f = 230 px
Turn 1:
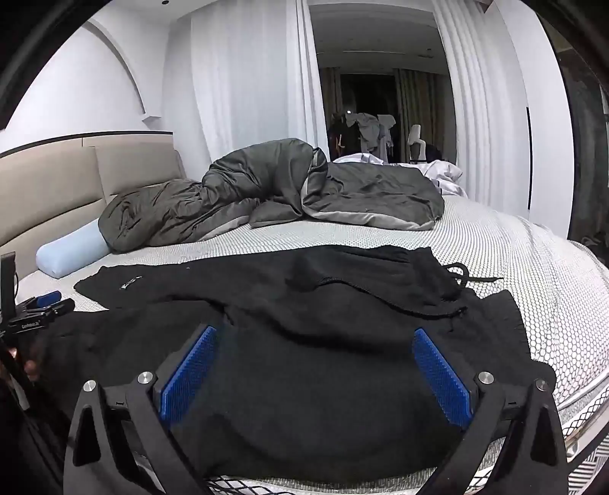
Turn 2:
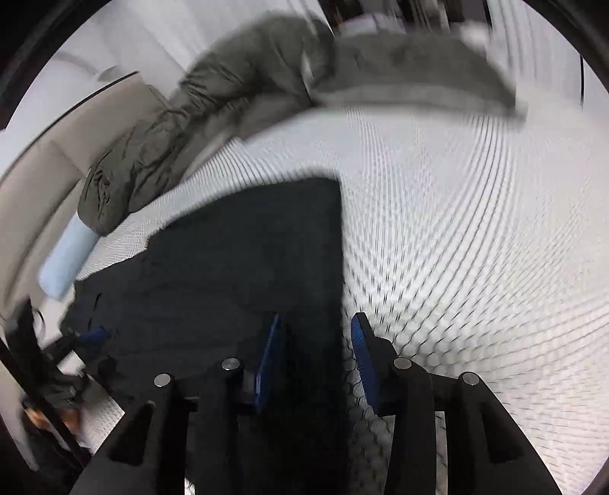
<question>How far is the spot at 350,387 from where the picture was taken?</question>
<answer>0.12 metres</answer>
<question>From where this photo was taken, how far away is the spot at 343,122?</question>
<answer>0.33 metres</answer>
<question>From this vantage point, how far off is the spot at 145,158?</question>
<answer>0.46 metres</answer>
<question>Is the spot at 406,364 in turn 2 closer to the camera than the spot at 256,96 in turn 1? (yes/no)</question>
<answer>yes</answer>
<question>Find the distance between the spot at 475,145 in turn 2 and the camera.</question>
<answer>0.20 metres</answer>
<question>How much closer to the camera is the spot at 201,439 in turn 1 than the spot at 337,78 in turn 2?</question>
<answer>0.27 metres</answer>
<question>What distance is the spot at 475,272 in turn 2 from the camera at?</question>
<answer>0.13 metres</answer>
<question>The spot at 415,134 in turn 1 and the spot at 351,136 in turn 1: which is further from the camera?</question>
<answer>the spot at 351,136 in turn 1</answer>
